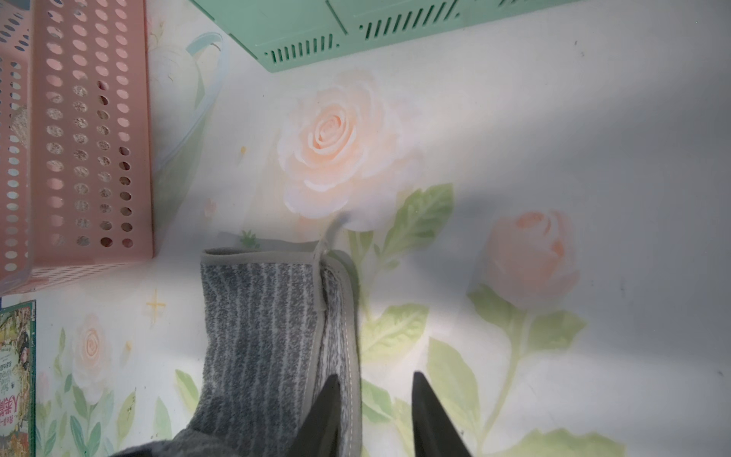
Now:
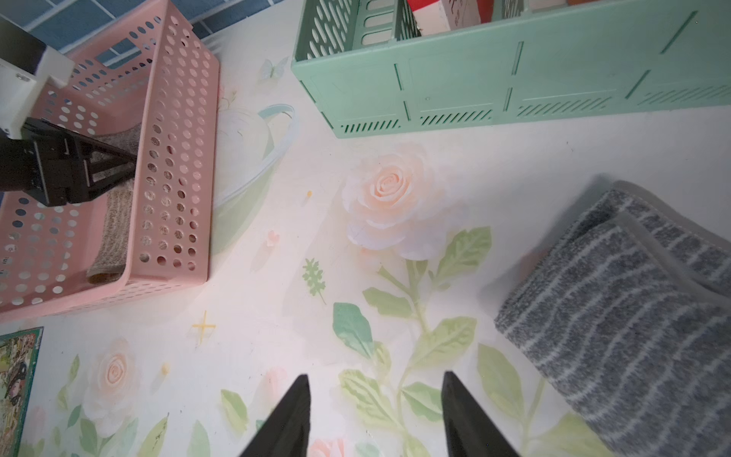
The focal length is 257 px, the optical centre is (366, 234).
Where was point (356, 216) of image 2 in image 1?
[293, 177]
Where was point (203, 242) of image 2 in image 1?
[143, 213]
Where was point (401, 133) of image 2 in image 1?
[344, 55]
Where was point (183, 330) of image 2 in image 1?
[139, 307]
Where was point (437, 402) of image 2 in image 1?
[380, 402]
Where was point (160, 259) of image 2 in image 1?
[81, 240]
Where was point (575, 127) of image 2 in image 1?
[594, 12]
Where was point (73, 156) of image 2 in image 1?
moved
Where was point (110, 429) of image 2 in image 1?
[94, 398]
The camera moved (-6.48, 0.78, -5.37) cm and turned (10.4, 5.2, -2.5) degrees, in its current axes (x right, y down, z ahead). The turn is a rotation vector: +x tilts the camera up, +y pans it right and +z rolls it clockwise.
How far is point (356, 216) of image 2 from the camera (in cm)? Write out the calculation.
In image 1: (293, 177)
Lens distortion: small
Without the rotation = (293, 177) rotated by (-10.4, -5.2, 2.5) degrees = (271, 220)
Disparity in x = 271 - 356 = -85 px
Pixels from centre = 271 - 366 = -95 px
Depth = (focal length * move right - pixels from centre * move ahead) / disparity = (257 * (-6.48) - (-95) * (-5.37)) / (-85) = (-1665.36 - 510.15) / (-85) = -2175.51 / (-85) = 25.6 cm
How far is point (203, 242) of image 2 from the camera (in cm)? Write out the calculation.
In image 1: (143, 213)
Lens distortion: small
Without the rotation = (143, 213) rotated by (-10.4, -5.2, 2.5) degrees = (99, 249)
Disparity in x = 99 - 203 = -104 px
Pixels from centre = 99 - 366 = -267 px
Depth = (focal length * move right - pixels from centre * move ahead) / disparity = (257 * (-6.48) - (-267) * (-5.37)) / (-104) = (-1665.36 - 1433.79) / (-104) = -3099.15 / (-104) = 29.8 cm
